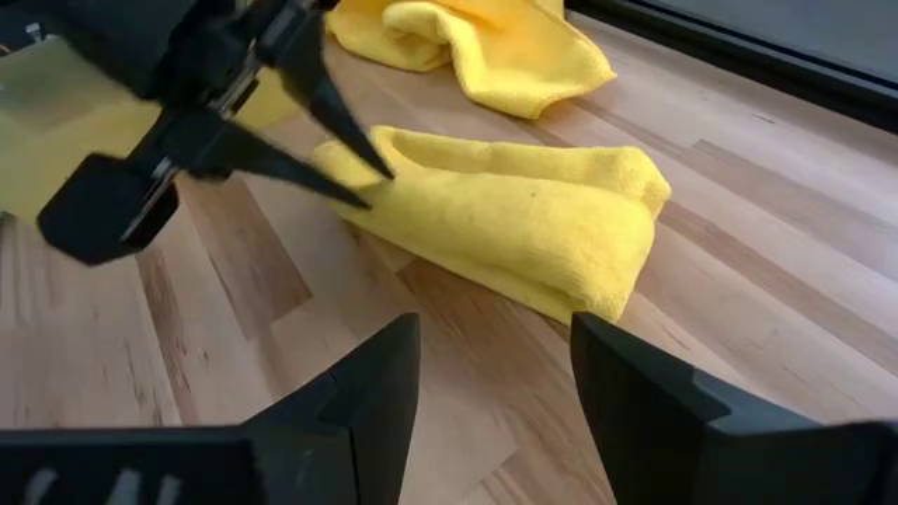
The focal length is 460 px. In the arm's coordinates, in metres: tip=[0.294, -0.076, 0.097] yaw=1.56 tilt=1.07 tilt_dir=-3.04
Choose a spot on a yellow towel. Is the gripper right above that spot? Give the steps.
Yellow towel: at (531, 216)
Spot straight below the gripper: (533, 462)
Error right in the picture ≈ 0.012 m
Error up in the picture ≈ 0.089 m
Picture right, in the arm's axes = (cos(yaw), sin(yaw)) = (cos(1.56), sin(1.56)) = (0.011, 1.000)
Picture up, in the arm's axes = (-sin(yaw), cos(yaw)) = (-1.000, 0.011)
Move = error right × picture right + error up × picture up = 0.012 × (0.011, 1.000) + 0.089 × (-1.000, 0.011) = (-0.089, 0.013) m
Target = tip + move = (0.294, -0.076) + (-0.089, 0.013) = (0.205, -0.063) m
Distance to move = √((-0.089)² + 0.013²) = 0.090 m
Lined up (within 0.02 m)? 0.090 ≥ 0.02, so no
